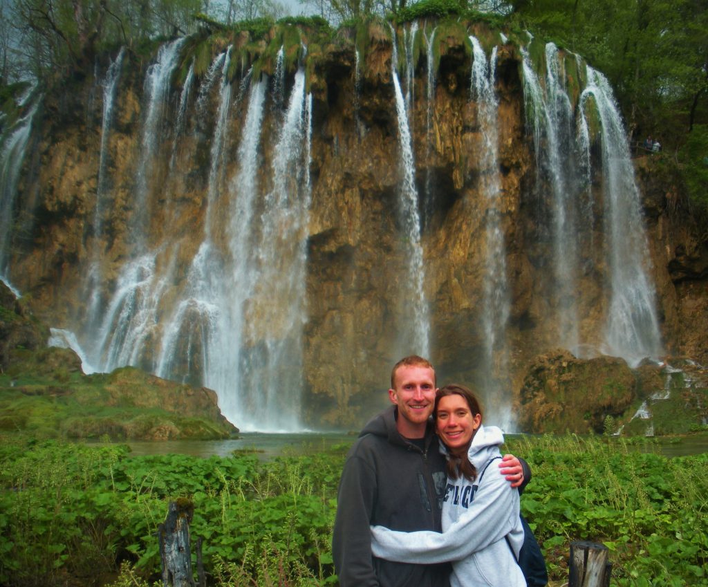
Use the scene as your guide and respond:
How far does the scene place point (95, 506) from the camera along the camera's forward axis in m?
5.06

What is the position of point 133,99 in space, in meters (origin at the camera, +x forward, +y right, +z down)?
(27.41, -9.48, -8.36)

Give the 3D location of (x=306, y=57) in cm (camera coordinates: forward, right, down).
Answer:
(2339, -174, -869)

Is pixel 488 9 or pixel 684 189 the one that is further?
pixel 488 9

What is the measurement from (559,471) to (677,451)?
540 cm

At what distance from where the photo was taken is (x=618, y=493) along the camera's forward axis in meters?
5.77

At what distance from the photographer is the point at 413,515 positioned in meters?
2.84

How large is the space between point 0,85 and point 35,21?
5585mm

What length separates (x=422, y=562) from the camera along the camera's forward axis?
109 inches

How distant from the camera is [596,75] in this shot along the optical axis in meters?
23.6

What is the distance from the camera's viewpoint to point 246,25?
25906 mm

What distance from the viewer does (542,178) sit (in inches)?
907

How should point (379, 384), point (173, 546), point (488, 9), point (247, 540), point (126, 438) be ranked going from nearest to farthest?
1. point (173, 546)
2. point (247, 540)
3. point (126, 438)
4. point (379, 384)
5. point (488, 9)

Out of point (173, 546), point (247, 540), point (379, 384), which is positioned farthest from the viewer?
point (379, 384)

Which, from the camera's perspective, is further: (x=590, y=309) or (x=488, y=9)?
(x=488, y=9)

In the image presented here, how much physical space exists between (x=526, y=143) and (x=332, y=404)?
11467mm

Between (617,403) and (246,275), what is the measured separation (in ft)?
44.3

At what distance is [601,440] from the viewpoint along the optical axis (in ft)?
39.0

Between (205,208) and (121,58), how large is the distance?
27.7ft

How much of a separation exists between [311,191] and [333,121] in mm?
2771

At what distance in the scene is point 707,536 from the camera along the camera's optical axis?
446cm

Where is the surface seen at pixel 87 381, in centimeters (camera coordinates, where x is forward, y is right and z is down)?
(1773, -742, 245)
